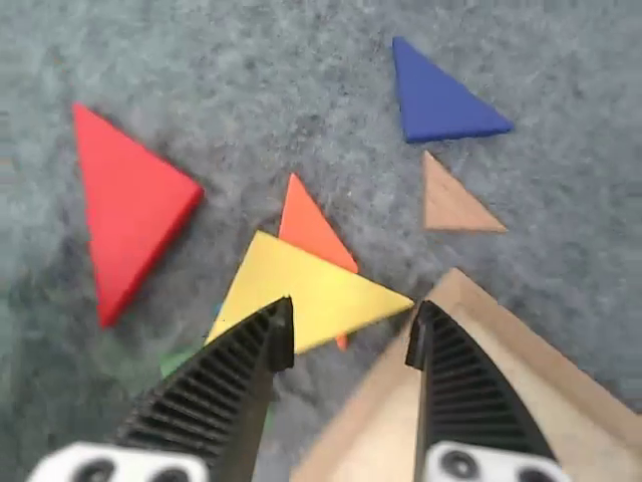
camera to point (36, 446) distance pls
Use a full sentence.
The camera is separated from point (36, 446) by 19.3 cm.
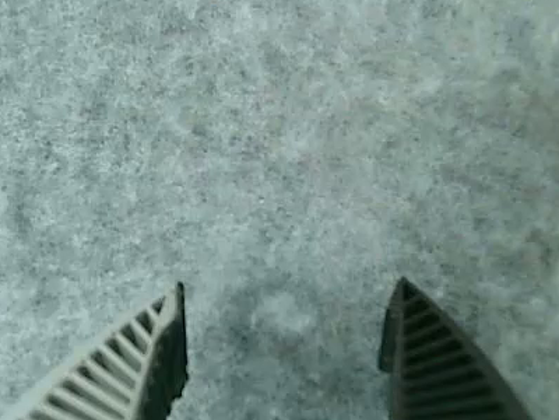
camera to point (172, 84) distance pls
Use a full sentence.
The camera is separated from point (172, 84) by 14.4 cm.
